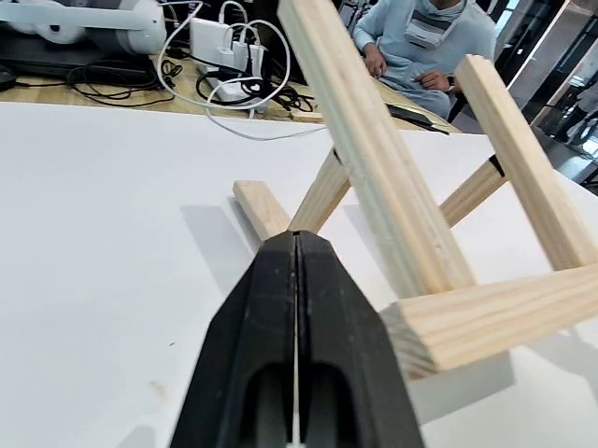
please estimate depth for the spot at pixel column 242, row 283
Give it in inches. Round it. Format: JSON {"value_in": 3}
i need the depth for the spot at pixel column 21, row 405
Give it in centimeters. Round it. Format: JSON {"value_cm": 16}
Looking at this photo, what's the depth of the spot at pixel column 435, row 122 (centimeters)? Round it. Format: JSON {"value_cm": 89}
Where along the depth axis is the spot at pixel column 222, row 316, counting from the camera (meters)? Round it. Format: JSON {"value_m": 0.06}
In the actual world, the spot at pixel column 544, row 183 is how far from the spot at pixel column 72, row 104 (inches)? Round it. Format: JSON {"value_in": 22}
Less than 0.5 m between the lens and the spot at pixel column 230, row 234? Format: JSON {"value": true}
